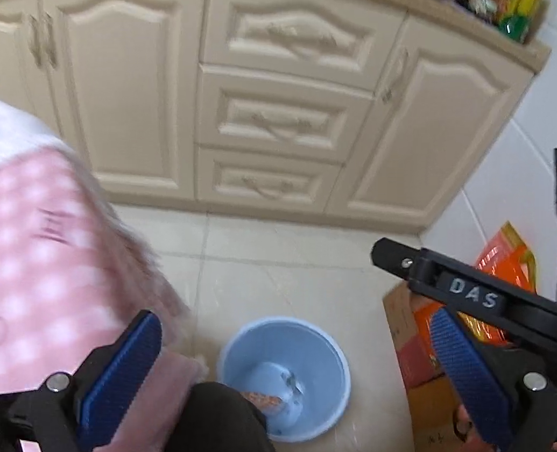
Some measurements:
Distance from the blue bin located at column 335, row 375 to the point at column 233, row 41?
Options: 53.0 inches | 99.4 inches | 28.3 inches | 186.3 inches
28.3 inches
Determine the distance from the floor located at column 292, row 267 to the orange-and-white wrapper located at column 263, row 397.
Options: 26.0 inches | 17.0 inches
17.0 inches
How far away from the viewer does the blue bin located at column 335, row 375 sit?
Options: 24.3 inches | 13.5 inches | 43.7 inches | 7.5 inches
24.3 inches
i need the depth for the point at column 451, row 439
Options: 12.0 inches | 23.2 inches | 3.2 inches | 6.2 inches
23.2 inches
How far does the camera sit from the point at column 245, row 351?
Options: 17.3 inches | 41.6 inches | 26.8 inches
26.8 inches
Compute the norm of the vector from the point at column 300, row 257 to the point at column 364, row 296.
Options: 17.3 inches | 9.5 inches
9.5 inches
